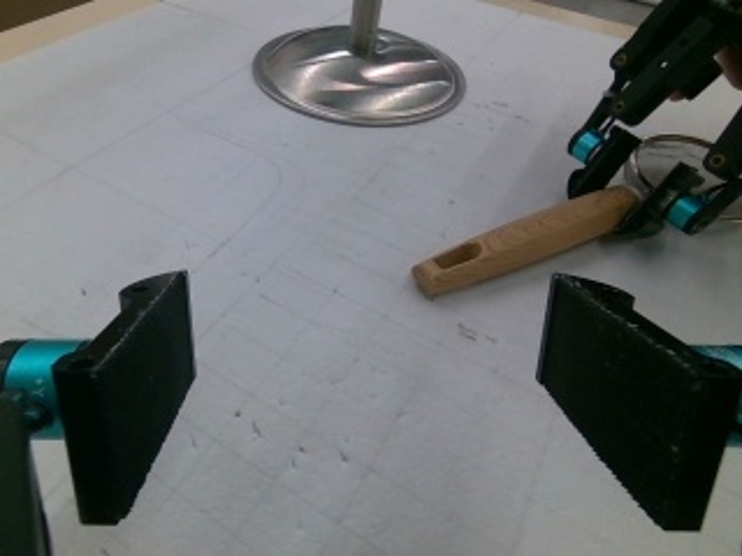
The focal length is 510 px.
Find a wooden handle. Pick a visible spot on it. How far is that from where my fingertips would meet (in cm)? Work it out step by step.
Where the fingertips would meet: pixel (360, 311), depth ≈ 11.4 cm
Wooden handle: pixel (583, 218), depth ≈ 23.1 cm
Ahead = object depth - fingertip depth = 23.1 - 11.4 = 11.7 cm
Right of the fingertips ≈ 11.3 cm
Down from the fingertips ≈ -3.5 cm
Distance = √(ahead² + right² + down²) = √(11.7² + 11.3² + (-3.5)²) = 16.6 cm
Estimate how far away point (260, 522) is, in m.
0.15
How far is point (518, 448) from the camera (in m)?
0.17
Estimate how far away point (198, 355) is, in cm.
18.8
